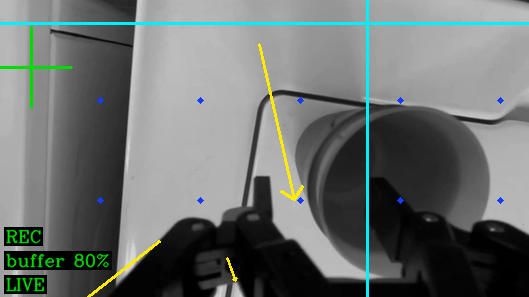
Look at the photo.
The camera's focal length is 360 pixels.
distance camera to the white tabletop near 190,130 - 24.2 centimetres.
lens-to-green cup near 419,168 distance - 21.8 centimetres.
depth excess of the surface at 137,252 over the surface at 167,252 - 15.2 centimetres.
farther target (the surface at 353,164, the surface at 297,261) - The surface at 353,164.
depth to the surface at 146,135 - 23.6 centimetres.
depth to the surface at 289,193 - 26.4 centimetres.
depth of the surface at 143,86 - 22.9 centimetres.
